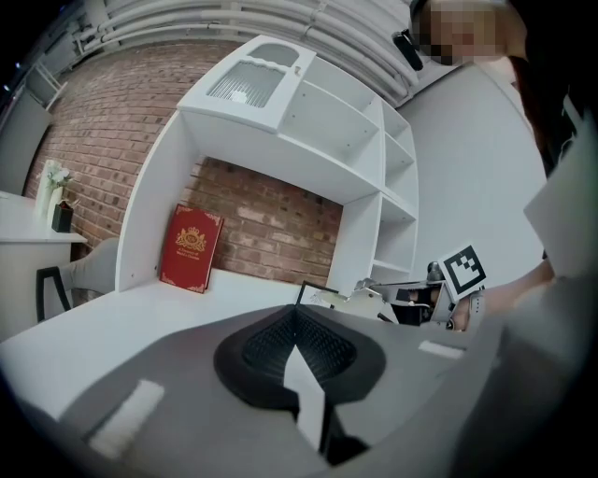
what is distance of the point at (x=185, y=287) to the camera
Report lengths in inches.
15.4 in.

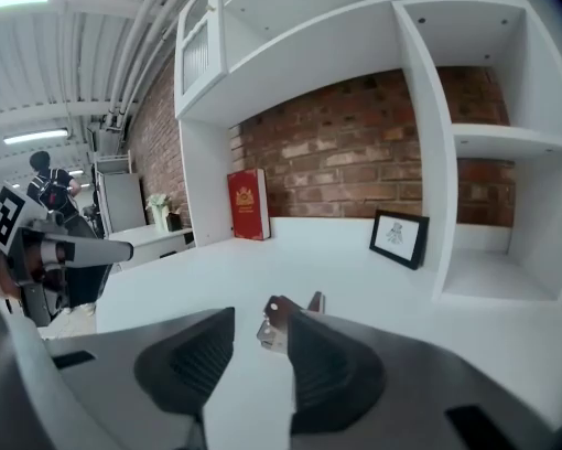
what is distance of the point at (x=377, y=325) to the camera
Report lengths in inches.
7.7 in.

